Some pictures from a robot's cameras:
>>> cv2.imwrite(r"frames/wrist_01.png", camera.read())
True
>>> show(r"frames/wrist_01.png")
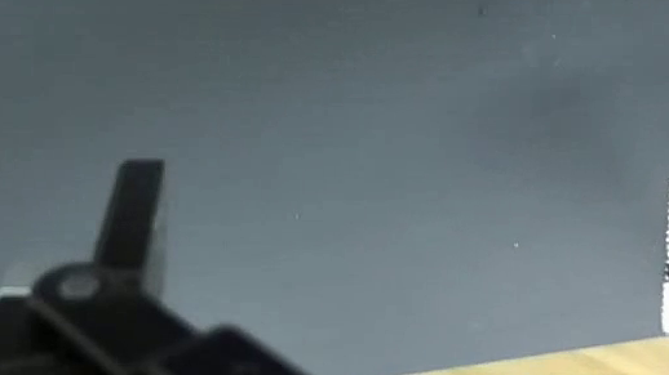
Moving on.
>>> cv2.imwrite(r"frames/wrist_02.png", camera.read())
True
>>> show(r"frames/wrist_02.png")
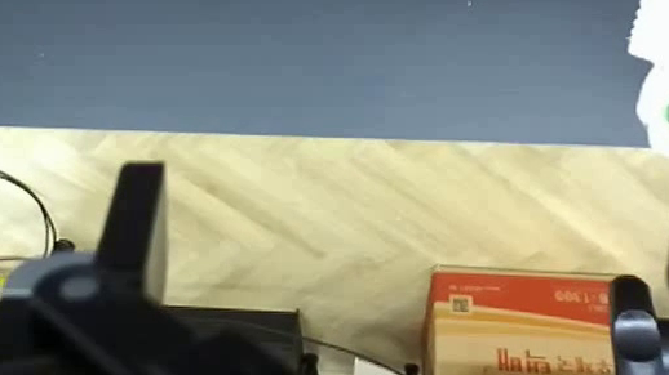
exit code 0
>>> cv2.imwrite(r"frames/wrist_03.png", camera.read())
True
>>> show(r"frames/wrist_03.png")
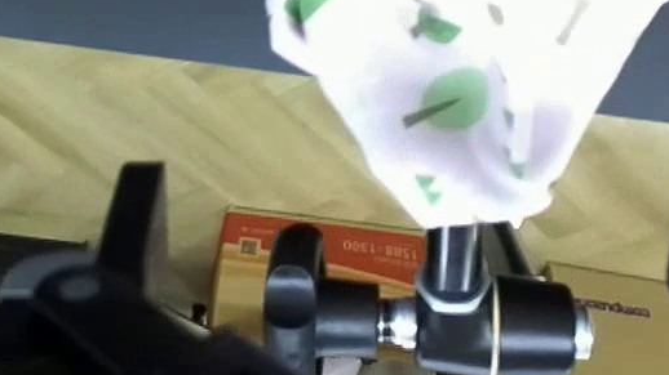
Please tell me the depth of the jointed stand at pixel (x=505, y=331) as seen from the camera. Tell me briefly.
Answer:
About 36.3 cm.
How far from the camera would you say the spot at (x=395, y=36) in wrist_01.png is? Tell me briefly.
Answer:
I'd estimate 62.0 cm.
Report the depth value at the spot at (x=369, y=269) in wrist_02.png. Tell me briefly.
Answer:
I'd estimate 211.5 cm.
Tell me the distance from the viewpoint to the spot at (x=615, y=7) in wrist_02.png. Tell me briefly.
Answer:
Around 59.3 cm.
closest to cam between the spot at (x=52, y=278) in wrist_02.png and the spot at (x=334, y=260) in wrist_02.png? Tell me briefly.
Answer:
I'd say the spot at (x=52, y=278) in wrist_02.png.
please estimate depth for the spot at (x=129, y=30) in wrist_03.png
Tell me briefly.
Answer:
Around 55.9 cm.
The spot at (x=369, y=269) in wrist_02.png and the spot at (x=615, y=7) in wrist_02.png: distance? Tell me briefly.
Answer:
Best guess: 155.2 cm.
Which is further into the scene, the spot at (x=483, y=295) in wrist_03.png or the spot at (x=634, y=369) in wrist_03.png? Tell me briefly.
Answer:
The spot at (x=634, y=369) in wrist_03.png is more distant.
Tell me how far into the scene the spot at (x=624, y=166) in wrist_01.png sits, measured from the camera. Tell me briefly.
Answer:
Approximately 69.8 cm.
